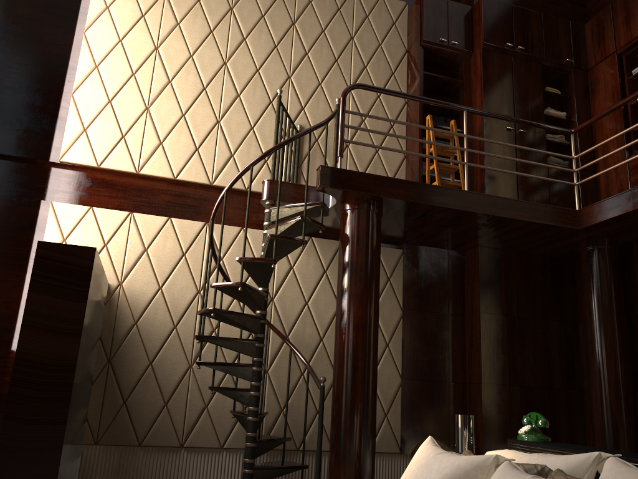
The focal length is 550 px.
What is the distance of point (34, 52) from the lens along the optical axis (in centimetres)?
456

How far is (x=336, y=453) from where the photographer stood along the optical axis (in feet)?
11.9

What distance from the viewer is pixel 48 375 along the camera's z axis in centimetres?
291

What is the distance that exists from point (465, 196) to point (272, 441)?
90.2 inches

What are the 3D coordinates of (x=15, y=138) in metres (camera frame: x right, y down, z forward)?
(-2.39, -0.79, 4.35)

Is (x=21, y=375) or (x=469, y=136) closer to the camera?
(x=21, y=375)

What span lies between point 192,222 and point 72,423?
1893 mm

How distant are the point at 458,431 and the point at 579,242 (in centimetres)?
272

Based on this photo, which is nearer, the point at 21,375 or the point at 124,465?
the point at 21,375

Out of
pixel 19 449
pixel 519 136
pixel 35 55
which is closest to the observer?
pixel 19 449

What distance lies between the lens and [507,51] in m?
5.46

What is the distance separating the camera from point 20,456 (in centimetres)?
279

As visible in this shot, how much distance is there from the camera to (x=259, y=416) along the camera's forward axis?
389 centimetres

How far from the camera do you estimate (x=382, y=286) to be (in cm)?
495

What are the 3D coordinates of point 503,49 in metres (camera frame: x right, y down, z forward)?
(1.82, -1.87, 5.45)

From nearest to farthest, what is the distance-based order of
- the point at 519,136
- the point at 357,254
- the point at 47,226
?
the point at 357,254 → the point at 47,226 → the point at 519,136

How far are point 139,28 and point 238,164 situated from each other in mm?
1487

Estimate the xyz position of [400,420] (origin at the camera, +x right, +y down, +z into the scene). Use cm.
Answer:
(70, 153, 470)

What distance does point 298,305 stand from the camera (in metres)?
4.67

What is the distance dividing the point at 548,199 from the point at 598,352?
1.49 m

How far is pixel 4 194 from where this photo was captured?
4.29 m

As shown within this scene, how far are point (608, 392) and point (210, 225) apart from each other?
3.33m

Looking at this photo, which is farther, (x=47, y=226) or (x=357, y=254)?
(x=47, y=226)
